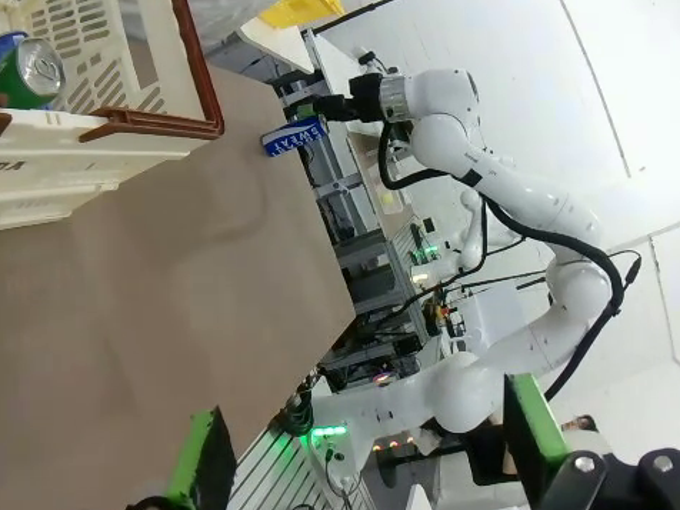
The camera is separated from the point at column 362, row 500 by 121.1 cm.
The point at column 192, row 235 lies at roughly 79.0 cm from the camera.
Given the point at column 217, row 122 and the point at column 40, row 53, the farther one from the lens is the point at column 217, row 122.
